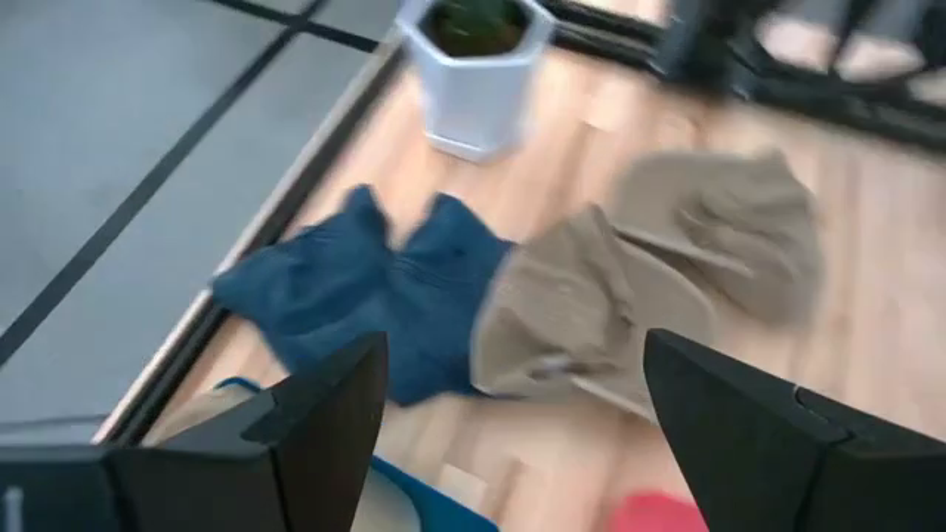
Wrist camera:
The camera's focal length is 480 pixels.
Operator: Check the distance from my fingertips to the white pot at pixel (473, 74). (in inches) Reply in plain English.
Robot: The straight-line distance between the gripper tips and the white pot at pixel (473, 74) is 15.5 in.
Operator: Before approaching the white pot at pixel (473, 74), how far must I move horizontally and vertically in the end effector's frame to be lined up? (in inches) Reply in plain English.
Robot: The in-plane displacement from the gripper axis to the white pot at pixel (473, 74) amounts to 0.6 in left and 3.0 in up.
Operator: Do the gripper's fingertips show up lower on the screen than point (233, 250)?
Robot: Yes.
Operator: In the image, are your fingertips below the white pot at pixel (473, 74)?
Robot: Yes.
